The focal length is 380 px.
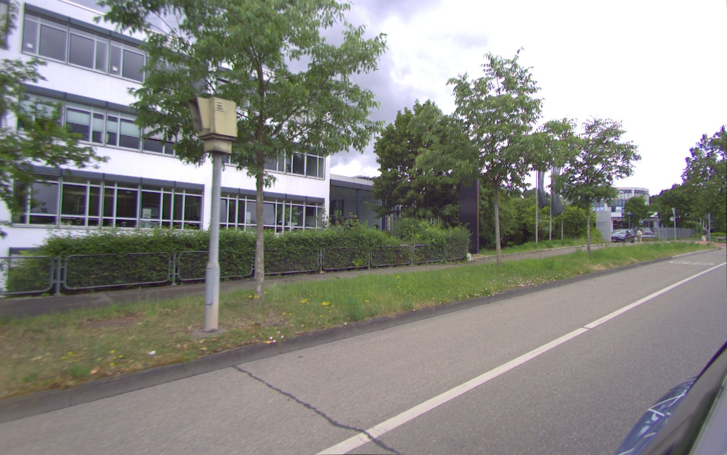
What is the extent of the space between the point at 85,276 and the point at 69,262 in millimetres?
538

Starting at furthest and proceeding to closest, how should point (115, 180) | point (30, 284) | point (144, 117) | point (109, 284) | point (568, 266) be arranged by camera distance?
point (115, 180), point (568, 266), point (109, 284), point (30, 284), point (144, 117)

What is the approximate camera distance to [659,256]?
17927 mm

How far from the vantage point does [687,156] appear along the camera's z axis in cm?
5564

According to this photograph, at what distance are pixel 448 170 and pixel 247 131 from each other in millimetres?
8128

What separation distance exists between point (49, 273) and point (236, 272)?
449cm

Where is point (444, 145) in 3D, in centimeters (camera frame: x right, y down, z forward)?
(283, -246, 1235)

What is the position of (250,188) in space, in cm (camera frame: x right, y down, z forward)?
(-717, -223, 2489)

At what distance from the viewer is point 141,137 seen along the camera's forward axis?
251 inches

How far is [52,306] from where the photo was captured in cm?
723

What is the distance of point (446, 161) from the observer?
12623 mm

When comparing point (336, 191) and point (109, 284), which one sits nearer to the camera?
point (109, 284)

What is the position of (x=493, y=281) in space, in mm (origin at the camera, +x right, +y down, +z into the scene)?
(3153, 1318, 8781)

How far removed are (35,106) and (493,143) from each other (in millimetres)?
10266

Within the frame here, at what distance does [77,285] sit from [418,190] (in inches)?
774

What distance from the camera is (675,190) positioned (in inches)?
2701

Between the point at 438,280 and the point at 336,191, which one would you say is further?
the point at 336,191

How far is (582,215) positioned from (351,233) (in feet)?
89.6

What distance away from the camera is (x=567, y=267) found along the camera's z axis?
1154 cm

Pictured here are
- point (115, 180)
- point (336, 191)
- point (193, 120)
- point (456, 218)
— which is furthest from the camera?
point (336, 191)

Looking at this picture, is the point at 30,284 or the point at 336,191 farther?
the point at 336,191

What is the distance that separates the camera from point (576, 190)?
1753 cm

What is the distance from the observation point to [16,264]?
849 centimetres
